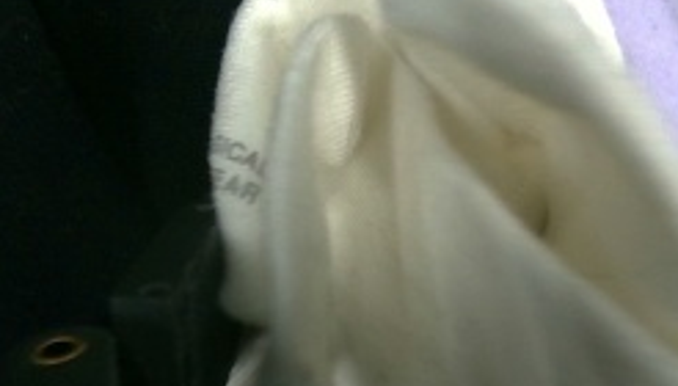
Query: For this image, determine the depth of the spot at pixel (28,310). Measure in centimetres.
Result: ~11.1 cm.
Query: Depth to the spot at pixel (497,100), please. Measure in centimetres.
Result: ~8.1 cm.
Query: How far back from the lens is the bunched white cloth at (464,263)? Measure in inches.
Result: ~3.0 in.
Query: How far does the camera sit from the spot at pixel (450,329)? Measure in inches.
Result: ~3.0 in.
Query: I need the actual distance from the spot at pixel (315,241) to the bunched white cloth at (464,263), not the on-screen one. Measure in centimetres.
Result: ~2.2 cm.
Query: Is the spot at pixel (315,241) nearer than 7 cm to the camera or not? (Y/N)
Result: N.
